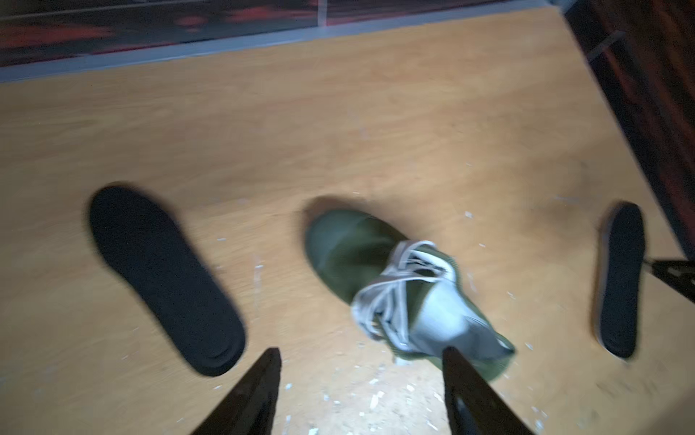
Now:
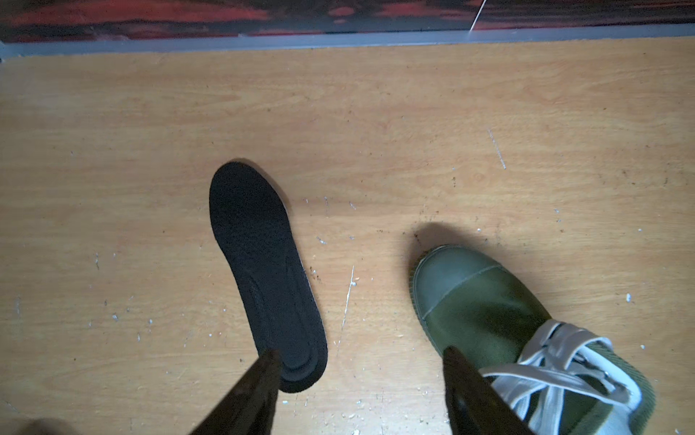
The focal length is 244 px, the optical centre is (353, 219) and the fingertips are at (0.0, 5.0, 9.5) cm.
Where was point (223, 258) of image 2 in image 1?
[122, 282]
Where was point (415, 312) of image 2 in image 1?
[314, 272]
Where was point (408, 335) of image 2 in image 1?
[316, 293]
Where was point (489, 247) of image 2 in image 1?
[366, 204]
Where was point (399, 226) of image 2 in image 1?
[289, 206]
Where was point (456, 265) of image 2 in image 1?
[335, 225]
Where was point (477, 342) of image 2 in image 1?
[359, 275]
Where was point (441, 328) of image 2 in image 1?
[332, 276]
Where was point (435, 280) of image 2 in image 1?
[320, 241]
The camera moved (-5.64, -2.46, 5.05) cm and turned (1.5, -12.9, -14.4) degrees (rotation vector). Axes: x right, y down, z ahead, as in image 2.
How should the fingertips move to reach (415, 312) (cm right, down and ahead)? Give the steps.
Match in image 1: (314, 272)
Lens distortion: small
With the camera's turn undone = (314, 272) rotated by (-1.5, 12.9, 14.4) degrees = (356, 273)
Shift in x = 356 - 415 = -59 px
Pixels from centre = 356 - 353 = 3 px
Depth = (focal length · move right - pixels from centre · move ahead) / shift = (244 · (-5.64) - 3 · 5.05) / (-59) = (-1376.16 - 15.15) / (-59) = -1391.31 / (-59) = 23.6 cm
Right of the camera ≈ 6.0 cm
Down from the camera ≈ 8.5 cm
From the fingertips = (right, down, depth) - fingertips = (6.0, 8.5, 23.6) - (0.0, 5.0, 9.5) = (6.0, 3.5, 14.1) cm
Between the fingers? no
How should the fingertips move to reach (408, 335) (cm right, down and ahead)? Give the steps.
Match in image 1: (316, 293)
Lens distortion: small
With the camera's turn undone = (316, 293) rotated by (-1.5, 12.9, 14.4) degrees = (353, 294)
Shift in x = 353 - 408 = -55 px
Pixels from centre = 353 - 353 = 0 px
Depth = (focal length · move right - pixels from centre · move ahead) / shift = (244 · (-5.64) - 0 · 5.05) / (-55) = (-1376.16 - 0) / (-55) = -1376.16 / (-55) = 25.0 cm
Right of the camera ≈ 5.6 cm
Down from the camera ≈ 11.2 cm
From the fingertips = (right, down, depth) - fingertips = (5.6, 11.2, 25.0) - (0.0, 5.0, 9.5) = (5.6, 6.2, 15.5) cm
Between the fingers? no
